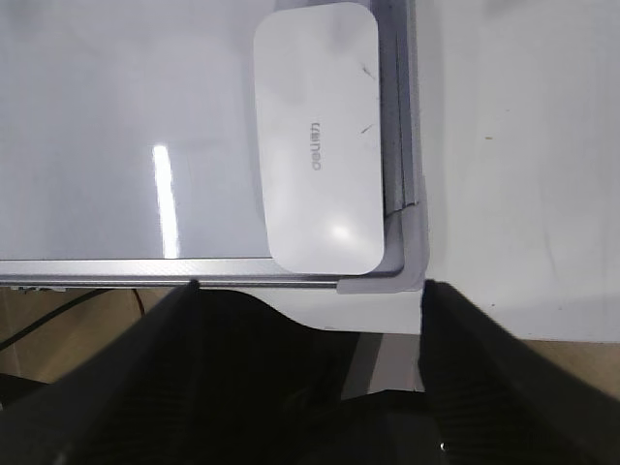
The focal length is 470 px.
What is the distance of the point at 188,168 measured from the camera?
0.950 ft

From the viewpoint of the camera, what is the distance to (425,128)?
0.260 meters

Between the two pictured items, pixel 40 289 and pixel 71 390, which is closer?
pixel 71 390

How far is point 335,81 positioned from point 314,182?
49 millimetres

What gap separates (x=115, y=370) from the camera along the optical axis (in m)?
0.080

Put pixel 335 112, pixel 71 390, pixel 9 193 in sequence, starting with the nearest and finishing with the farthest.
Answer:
pixel 71 390 < pixel 335 112 < pixel 9 193

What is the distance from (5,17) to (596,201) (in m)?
0.364

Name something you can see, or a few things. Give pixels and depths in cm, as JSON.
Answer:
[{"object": "eraser", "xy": [319, 136], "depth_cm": 23.1}]

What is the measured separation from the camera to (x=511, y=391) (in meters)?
0.075

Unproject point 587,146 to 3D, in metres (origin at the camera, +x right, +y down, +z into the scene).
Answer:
(0.139, -0.034, 0.242)

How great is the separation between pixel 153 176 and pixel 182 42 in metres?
0.082

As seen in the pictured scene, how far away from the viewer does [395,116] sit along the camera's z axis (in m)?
0.252

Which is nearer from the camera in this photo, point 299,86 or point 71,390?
point 71,390

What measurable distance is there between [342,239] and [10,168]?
0.783ft

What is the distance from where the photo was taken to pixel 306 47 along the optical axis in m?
0.231

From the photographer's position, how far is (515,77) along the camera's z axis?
24.3 cm

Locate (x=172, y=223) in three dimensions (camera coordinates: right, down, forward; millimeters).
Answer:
(-87, 5, 299)

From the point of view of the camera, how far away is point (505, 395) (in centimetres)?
7.8
